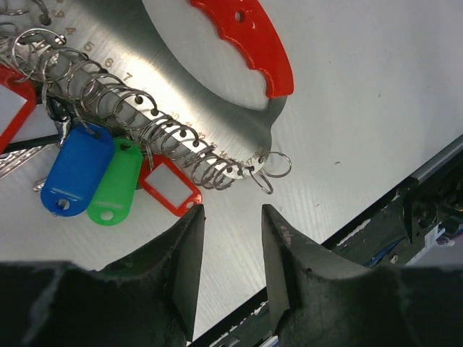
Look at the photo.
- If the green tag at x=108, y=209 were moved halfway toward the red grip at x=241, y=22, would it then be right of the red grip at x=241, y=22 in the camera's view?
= no
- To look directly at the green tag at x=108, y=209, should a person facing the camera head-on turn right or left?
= right
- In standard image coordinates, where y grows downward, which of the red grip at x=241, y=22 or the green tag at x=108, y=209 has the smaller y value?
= the red grip
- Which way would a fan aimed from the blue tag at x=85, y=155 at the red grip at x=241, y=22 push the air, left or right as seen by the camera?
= right
